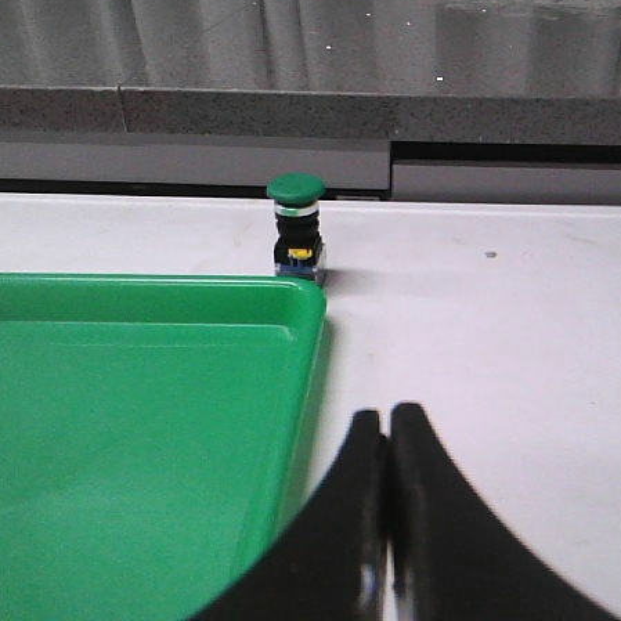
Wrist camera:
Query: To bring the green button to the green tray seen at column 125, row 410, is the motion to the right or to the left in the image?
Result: left
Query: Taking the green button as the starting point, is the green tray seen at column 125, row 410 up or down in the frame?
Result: down
